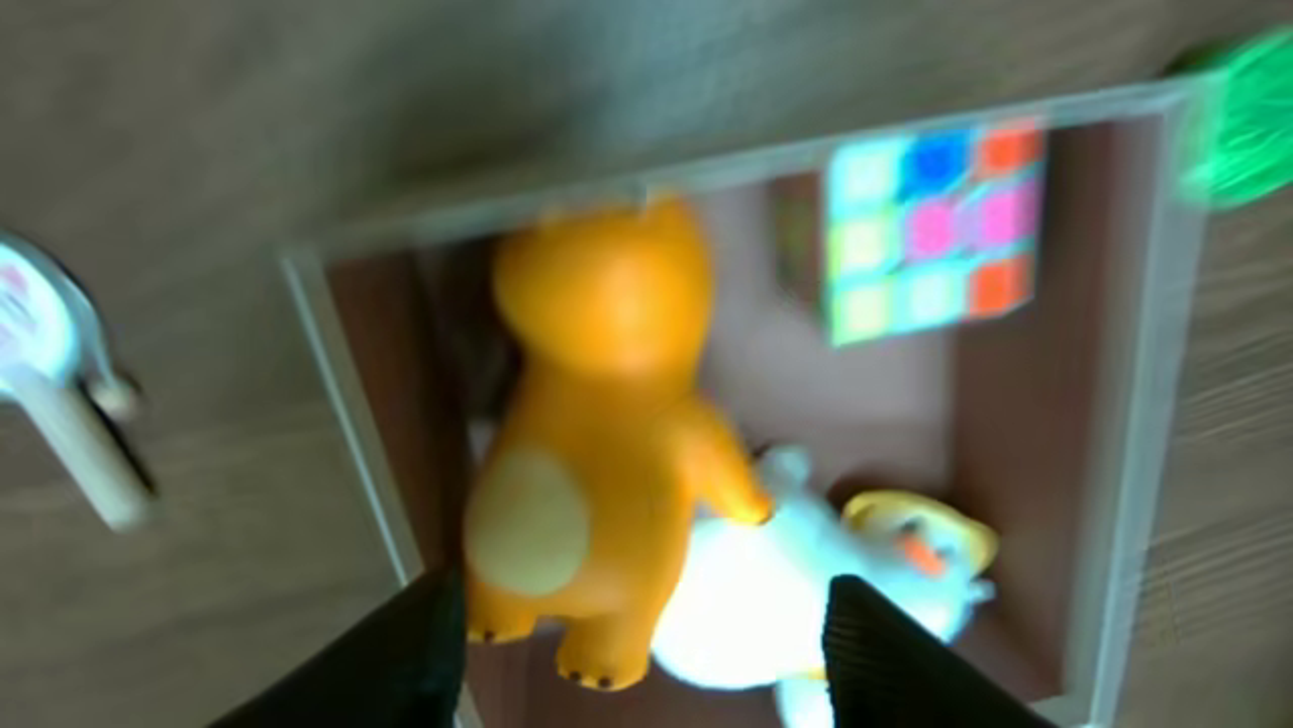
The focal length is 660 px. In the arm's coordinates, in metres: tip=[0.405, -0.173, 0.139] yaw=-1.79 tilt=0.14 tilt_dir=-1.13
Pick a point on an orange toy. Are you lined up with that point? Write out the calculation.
Orange toy: pixel (617, 447)
Going straight down, the gripper lands at: (610, 380)
Offset right in the picture ≈ 0.001 m
Offset up in the picture ≈ -0.015 m
Picture right, in the arm's axes = (cos(yaw), sin(yaw)) = (cos(-1.79), sin(-1.79)) = (-0.217, -0.976)
Picture up, in the arm's axes = (-sin(yaw), cos(yaw)) = (0.976, -0.217)
Move = offset right × picture right + offset up × picture up = 0.001 × (-0.217, -0.976) + (-0.015) × (0.976, -0.217) = (-0.015, 0.002) m
Goal = tip + move = (0.405, -0.173) + (-0.015, 0.002) = (0.390, -0.171) m
Distance to move = √((-0.015)² + 0.002²) = 0.015 m
Lined up (within 0.02 m)? 0.015 < 0.02, so yes
